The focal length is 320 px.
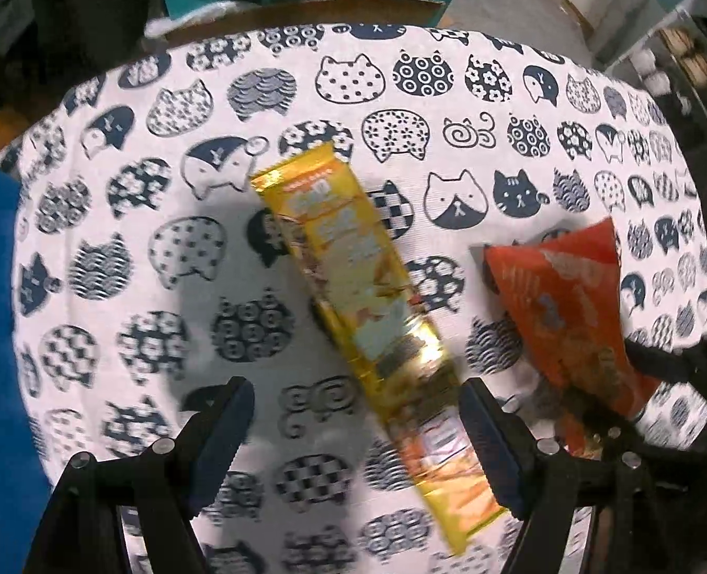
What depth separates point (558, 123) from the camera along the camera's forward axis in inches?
7.50

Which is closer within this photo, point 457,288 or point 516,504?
point 516,504

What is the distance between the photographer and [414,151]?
0.17 m

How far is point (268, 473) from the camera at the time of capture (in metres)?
0.14

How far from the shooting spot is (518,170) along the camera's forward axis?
0.19 metres

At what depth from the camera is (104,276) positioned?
0.438 ft

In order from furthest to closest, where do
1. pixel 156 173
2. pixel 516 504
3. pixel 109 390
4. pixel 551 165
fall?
pixel 551 165, pixel 156 173, pixel 109 390, pixel 516 504

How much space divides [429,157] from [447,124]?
30 mm

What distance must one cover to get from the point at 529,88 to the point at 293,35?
17.4 cm

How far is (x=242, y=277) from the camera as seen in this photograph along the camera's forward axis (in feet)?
0.51

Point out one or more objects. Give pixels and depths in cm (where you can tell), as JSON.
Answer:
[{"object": "long gold snack packet", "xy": [383, 329]}, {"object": "cat-print tablecloth", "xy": [199, 255], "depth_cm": 15.0}]

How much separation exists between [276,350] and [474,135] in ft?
0.58

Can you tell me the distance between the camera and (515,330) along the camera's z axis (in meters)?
0.17

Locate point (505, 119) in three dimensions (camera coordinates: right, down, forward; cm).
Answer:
(10.7, -11.8, 18.5)

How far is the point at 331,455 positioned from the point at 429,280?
107 mm

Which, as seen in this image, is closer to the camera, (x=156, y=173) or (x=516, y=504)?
(x=516, y=504)

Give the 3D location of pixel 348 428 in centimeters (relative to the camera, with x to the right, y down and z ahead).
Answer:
(-0.3, 7.3, 15.4)

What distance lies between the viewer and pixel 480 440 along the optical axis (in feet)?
0.29
